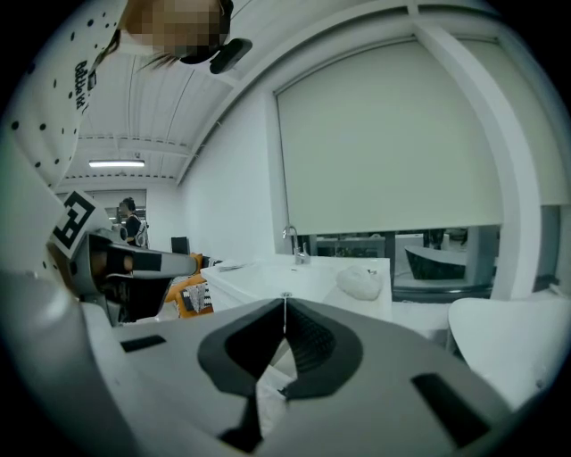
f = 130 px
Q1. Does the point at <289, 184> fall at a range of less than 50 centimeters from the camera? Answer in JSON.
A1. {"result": false}

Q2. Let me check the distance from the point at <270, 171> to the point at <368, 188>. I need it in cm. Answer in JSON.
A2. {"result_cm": 74.7}

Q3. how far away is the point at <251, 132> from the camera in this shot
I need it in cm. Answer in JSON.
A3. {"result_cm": 115.1}

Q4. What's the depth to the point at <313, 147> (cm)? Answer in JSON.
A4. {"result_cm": 96.0}

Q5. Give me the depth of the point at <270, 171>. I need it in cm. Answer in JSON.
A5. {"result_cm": 105.2}

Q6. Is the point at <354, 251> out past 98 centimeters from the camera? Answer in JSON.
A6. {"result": true}

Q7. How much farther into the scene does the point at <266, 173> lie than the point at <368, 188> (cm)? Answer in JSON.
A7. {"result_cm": 29.3}

